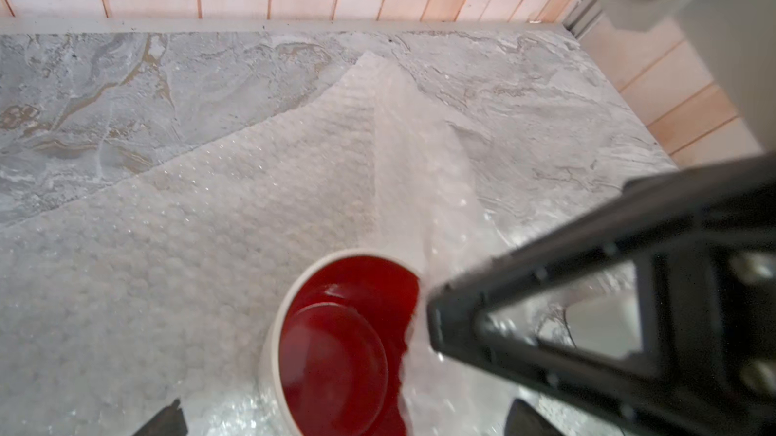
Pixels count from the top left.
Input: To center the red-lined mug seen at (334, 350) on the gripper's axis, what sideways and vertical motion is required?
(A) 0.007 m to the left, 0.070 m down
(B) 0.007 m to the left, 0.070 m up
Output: A
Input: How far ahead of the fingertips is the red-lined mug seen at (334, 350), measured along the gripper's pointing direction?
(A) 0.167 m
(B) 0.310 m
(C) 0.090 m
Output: C
